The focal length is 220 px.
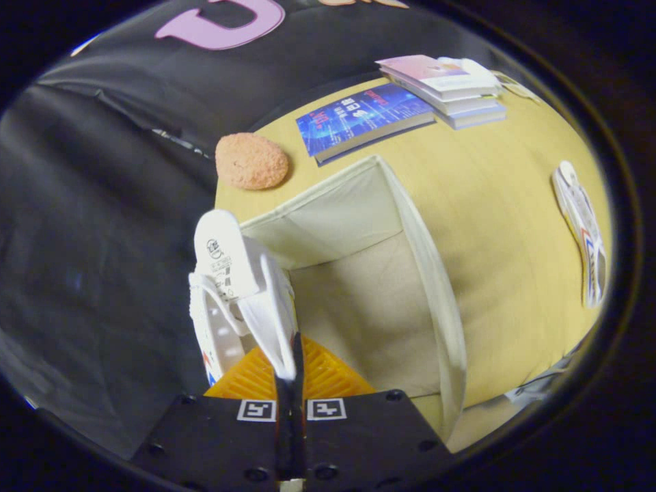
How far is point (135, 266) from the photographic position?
0.410 metres

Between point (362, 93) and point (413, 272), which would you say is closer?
point (413, 272)

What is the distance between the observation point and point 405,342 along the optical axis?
0.246 metres

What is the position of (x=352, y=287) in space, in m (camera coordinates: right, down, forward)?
(0.035, 0.063, 0.296)

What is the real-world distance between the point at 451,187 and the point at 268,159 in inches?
12.65

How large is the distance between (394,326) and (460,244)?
15.2cm

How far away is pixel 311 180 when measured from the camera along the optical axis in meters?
0.401

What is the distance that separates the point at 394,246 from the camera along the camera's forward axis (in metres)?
0.294

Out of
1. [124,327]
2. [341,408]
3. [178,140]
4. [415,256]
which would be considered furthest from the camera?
[178,140]

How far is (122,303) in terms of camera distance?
350mm

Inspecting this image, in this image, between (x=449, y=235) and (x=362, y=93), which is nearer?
(x=449, y=235)

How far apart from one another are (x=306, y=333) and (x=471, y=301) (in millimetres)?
232

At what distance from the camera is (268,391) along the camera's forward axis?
80mm

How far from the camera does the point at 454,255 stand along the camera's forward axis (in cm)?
26.6

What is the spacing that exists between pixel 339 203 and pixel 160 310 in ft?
1.768

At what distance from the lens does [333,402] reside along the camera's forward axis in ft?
0.220

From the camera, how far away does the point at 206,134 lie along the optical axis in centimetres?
59.9

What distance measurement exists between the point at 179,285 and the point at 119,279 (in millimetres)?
175

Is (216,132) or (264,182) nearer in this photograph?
(264,182)

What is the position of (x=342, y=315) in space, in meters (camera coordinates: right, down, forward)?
(0.022, 0.106, 0.287)

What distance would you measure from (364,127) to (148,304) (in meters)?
0.662

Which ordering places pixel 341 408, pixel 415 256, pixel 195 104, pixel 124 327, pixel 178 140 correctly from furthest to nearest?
pixel 178 140
pixel 195 104
pixel 124 327
pixel 415 256
pixel 341 408

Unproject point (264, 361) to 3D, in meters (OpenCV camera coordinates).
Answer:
(-0.033, 0.074, 0.107)
